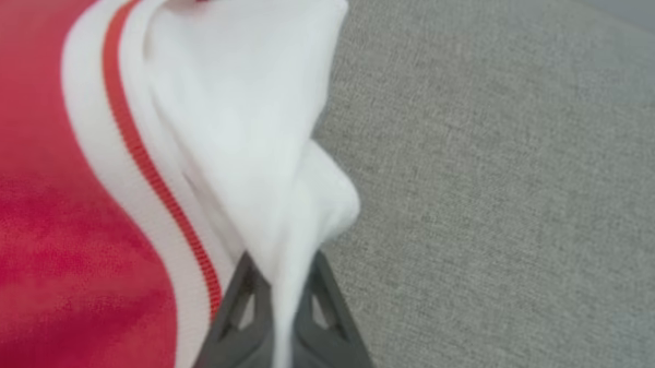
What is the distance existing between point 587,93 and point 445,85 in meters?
0.064

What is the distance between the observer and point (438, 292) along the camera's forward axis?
7.17 inches

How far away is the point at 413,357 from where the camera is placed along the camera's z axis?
172mm

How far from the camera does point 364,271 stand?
6.98 inches

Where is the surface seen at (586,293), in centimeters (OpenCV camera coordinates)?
(9.0, 3.8, 19.8)

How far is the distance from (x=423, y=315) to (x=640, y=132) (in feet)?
0.421

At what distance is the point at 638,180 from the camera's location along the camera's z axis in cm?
22.4

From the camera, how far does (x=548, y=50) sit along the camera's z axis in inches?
9.54

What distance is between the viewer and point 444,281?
0.184 m

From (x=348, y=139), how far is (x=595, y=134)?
10.3cm

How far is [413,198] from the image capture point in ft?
0.632

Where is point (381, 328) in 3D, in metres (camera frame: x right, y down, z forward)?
(0.017, 0.046, 0.172)

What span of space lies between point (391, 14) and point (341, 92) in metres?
0.047

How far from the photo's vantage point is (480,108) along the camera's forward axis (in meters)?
0.217

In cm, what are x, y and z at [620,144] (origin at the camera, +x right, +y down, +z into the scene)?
(11.6, -1.5, 22.9)

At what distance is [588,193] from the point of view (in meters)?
0.214

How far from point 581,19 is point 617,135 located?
60mm
